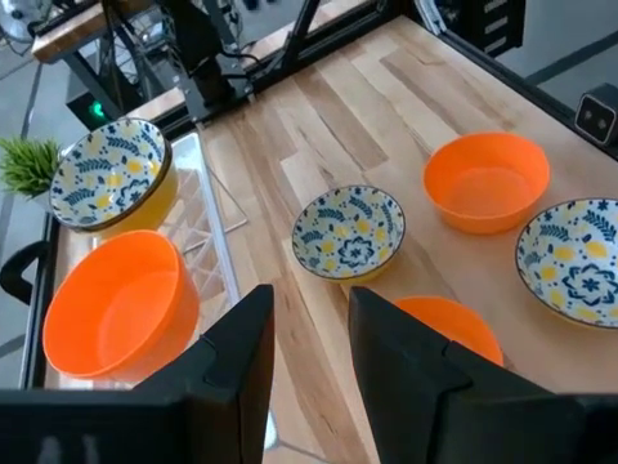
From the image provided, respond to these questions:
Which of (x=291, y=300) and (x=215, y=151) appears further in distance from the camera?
(x=215, y=151)

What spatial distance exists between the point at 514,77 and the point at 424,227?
267 mm

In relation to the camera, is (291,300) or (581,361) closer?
(581,361)

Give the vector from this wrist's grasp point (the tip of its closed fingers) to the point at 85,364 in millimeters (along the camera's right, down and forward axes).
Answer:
(-164, 76, 179)

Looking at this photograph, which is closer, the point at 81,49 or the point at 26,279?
the point at 26,279

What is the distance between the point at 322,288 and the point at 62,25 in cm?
186.8

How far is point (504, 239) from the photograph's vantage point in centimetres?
45.0

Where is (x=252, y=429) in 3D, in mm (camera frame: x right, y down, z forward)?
(-10, 34, 71)

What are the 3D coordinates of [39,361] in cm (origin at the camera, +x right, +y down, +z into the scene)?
(-36.9, 17.7, 53.9)

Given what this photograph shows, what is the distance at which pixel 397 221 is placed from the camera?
45.1 cm

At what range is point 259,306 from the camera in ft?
0.29

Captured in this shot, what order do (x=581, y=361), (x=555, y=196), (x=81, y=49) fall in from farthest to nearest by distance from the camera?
(x=81, y=49) > (x=555, y=196) > (x=581, y=361)

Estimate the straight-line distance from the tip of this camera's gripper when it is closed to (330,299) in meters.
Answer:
0.37

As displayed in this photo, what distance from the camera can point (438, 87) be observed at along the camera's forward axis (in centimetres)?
63.6

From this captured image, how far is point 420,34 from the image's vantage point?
0.73 meters

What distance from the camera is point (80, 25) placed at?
64.83 inches

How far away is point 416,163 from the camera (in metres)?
0.56

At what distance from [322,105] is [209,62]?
0.21m

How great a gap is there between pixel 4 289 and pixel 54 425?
789 mm

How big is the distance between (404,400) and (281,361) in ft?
1.28

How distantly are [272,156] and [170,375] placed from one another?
631 mm

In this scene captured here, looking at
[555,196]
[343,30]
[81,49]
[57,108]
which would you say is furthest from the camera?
[57,108]

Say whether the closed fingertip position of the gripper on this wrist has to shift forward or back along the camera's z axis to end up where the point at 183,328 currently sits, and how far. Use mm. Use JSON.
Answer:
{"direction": "forward", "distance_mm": 178}

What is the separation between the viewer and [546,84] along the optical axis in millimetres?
1738

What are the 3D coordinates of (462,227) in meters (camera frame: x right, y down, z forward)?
(0.163, -0.005, 0.457)

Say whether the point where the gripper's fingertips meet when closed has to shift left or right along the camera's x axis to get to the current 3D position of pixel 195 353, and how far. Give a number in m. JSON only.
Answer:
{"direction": "left", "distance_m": 0.021}

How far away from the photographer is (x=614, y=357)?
0.35 m
